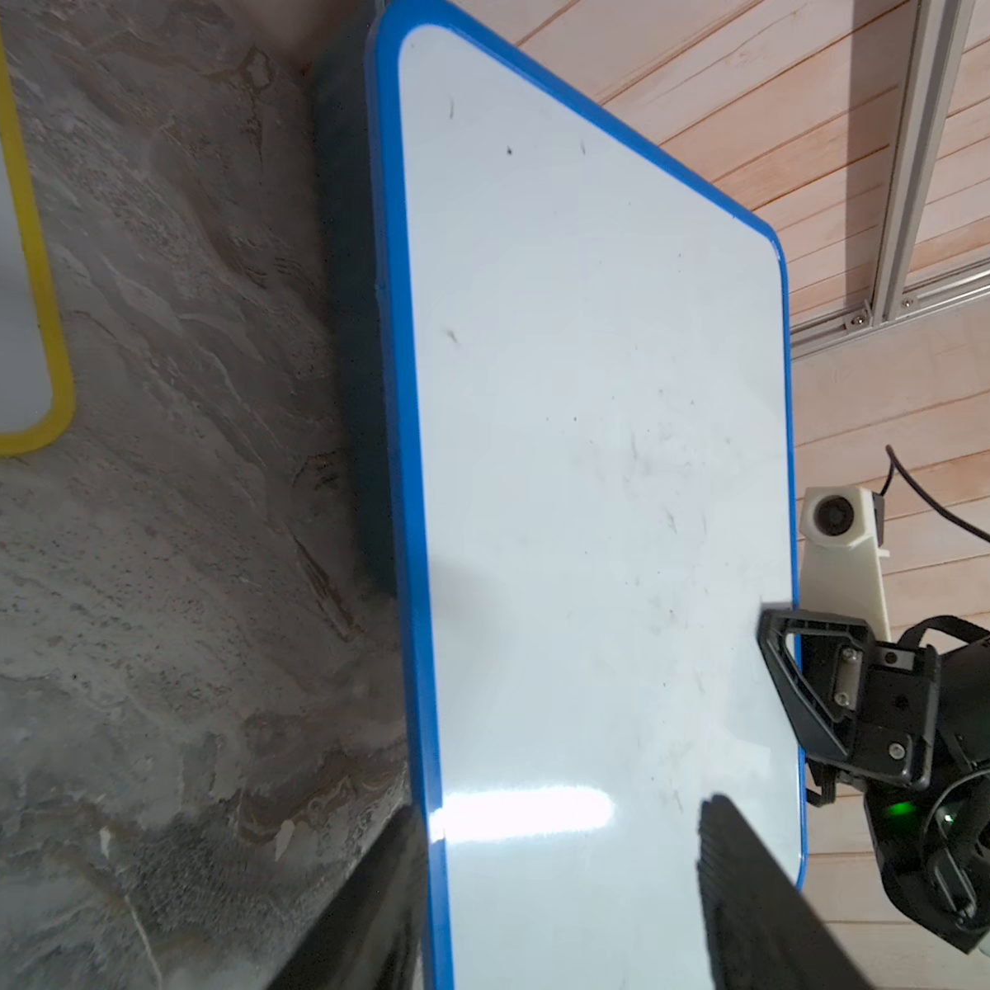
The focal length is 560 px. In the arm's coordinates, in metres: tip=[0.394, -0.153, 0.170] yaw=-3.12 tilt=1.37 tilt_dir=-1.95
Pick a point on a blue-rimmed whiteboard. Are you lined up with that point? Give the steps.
Blue-rimmed whiteboard: pixel (586, 286)
Where the gripper would land if lowered vertically: (71, 877)
Error right in the picture ~ 0.000 m
Error up in the picture ~ 0.146 m
Picture right, in the arm's axes = (cos(yaw), sin(yaw)) = (cos(-3.12), sin(-3.12)) = (-1.000, -0.022)
Picture up, in the arm's axes = (-sin(yaw), cos(yaw)) = (0.022, -1.000)
Move = error right * picture right + error up * picture up = 0.000 * (-1.000, -0.022) + 0.146 * (0.022, -1.000) = (0.003, -0.146) m
Target = tip + move = (0.394, -0.153) + (0.003, -0.146) = (0.397, -0.299) m
Distance to move = sqrt(0.003**2 + (-0.146)**2) = 0.146 m
Lined up (within 0.02 m)? 0.146 >= 0.02, so no
